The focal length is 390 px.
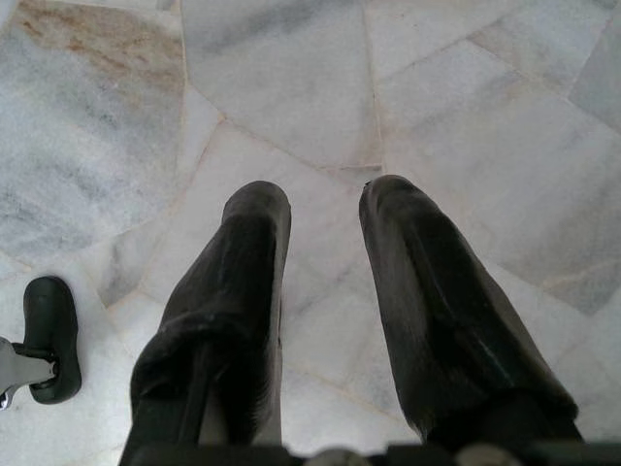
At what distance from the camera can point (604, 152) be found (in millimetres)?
713

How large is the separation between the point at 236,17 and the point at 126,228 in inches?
15.35

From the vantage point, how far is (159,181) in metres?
0.626

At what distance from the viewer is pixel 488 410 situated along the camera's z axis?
75mm

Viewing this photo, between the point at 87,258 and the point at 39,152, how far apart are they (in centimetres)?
18.4

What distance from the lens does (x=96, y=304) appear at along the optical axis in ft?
2.020

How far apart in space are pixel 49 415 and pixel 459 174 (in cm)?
77.5

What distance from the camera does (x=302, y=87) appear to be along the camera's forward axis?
0.650 metres

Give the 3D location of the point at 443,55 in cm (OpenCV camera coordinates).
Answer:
(23.5, -29.9, 68.0)

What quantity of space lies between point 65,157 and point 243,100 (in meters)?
0.297

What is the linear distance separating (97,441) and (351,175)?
23.23 inches

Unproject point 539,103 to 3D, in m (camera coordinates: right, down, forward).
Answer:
(0.414, -0.222, 0.699)

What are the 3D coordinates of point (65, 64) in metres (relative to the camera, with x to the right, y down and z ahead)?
(-0.392, -0.259, 0.619)

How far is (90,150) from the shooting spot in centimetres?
61.9

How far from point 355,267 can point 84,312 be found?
0.440 metres

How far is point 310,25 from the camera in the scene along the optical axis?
65.5cm

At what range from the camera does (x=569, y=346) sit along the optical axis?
69.1 cm

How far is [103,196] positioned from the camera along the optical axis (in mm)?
619
